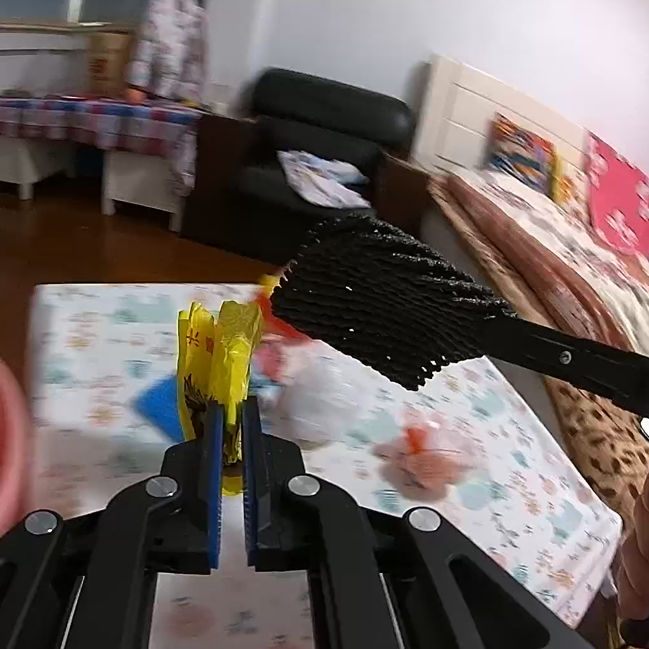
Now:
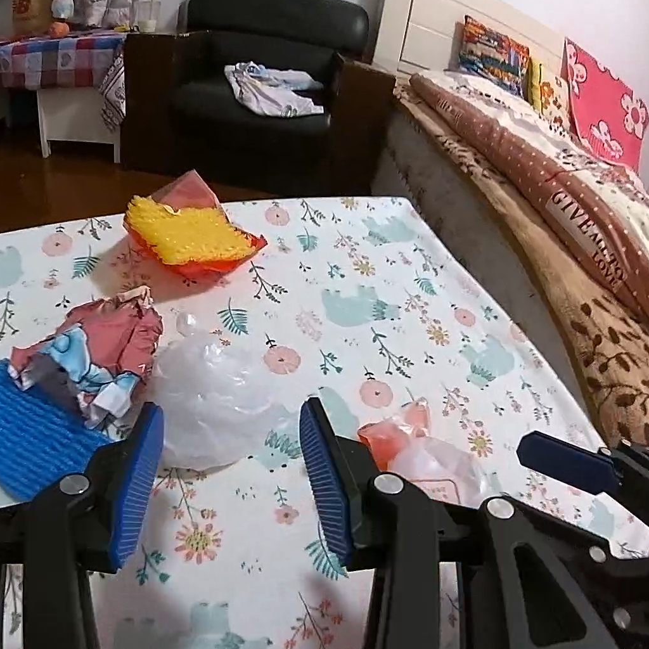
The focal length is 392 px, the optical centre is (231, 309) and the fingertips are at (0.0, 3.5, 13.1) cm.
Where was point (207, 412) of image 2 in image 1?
[328, 401]
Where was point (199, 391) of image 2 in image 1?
[324, 390]
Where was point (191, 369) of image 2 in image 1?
[318, 378]
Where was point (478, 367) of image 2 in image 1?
[478, 407]
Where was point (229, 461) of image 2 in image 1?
[333, 435]
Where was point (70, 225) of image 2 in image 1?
[206, 287]
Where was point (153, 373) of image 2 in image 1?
[291, 382]
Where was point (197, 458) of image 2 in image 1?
[317, 432]
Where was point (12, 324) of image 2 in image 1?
[174, 349]
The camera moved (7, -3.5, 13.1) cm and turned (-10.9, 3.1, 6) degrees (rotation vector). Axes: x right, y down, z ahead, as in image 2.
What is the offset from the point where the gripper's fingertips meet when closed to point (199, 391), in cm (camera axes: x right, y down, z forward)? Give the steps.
In image 1: (324, 390)
Lens distortion: small
Corrected for the turn = (324, 390) rotated by (10.9, -3.1, -6) degrees = (304, 305)
Parallax in x = 304 - 199 = 105 px
Pixels from centre = 304 - 231 = 73 px
Depth = (focal length * move right - pixels from centre * move ahead) / parallax = (392 * 7 - 73 * 13.1) / 105 = (2744 - 956.3) / 105 = 1787.7 / 105 = 17.0 cm
Right of the camera = (x - centre x) * depth / focal length = (199 - 231) * 17.0 / 392 = -1.4 cm
Down from the camera = (y - centre y) * depth / focal length = (391 - 309) * 17.0 / 392 = 3.6 cm
Offset = (right, down, depth) - fingertips = (-1.4, 3.6, 17.0) - (0.0, 3.5, 13.1) = (-1.4, 0.1, 3.9) cm
Between the fingers? no
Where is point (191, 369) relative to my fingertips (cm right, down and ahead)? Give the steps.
In image 1: (318, 378)
Lens distortion: small
Corrected for the turn = (318, 378) rotated by (10.9, -3.1, -6) degrees = (298, 294)
Parallax in x = 298 - 191 = 107 px
Pixels from centre = 298 - 231 = 67 px
Depth = (focal length * move right - pixels from centre * move ahead) / parallax = (392 * 7 - 67 * 13.1) / 107 = (2744 - 877.7) / 107 = 1866.3 / 107 = 17.4 cm
Right of the camera = (x - centre x) * depth / focal length = (191 - 231) * 17.4 / 392 = -1.8 cm
Down from the camera = (y - centre y) * depth / focal length = (369 - 309) * 17.4 / 392 = 2.7 cm
Offset = (right, down, depth) - fingertips = (-1.8, 2.7, 17.4) - (0.0, 3.5, 13.1) = (-1.8, -0.8, 4.3) cm
Between the fingers? no
